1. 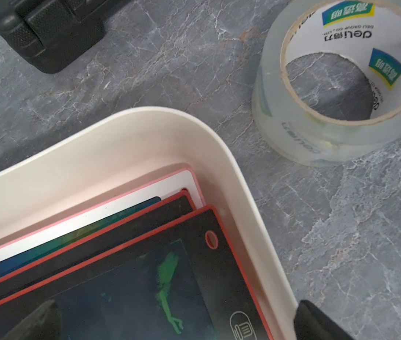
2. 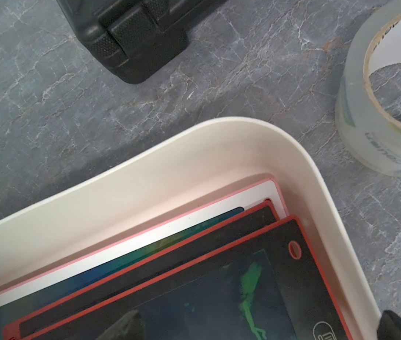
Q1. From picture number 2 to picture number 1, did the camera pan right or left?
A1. Right

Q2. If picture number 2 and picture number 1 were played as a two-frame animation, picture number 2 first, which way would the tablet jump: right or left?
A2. Left

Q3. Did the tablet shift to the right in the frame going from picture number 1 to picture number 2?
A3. Yes

